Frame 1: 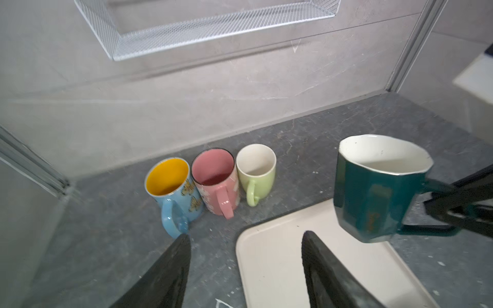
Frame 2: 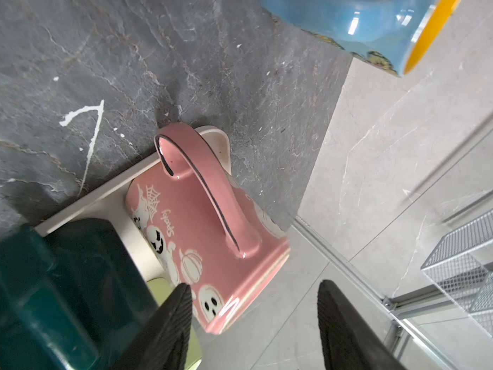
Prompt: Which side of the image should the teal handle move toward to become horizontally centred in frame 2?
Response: right

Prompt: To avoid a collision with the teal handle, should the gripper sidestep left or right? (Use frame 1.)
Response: left

